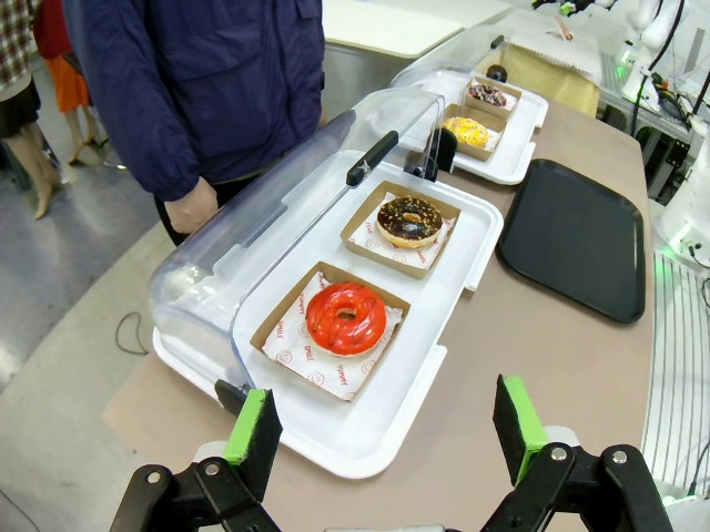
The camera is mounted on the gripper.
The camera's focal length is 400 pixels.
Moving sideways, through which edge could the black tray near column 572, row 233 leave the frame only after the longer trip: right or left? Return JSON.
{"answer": "left"}
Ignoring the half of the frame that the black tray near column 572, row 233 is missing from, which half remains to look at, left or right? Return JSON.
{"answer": "right"}
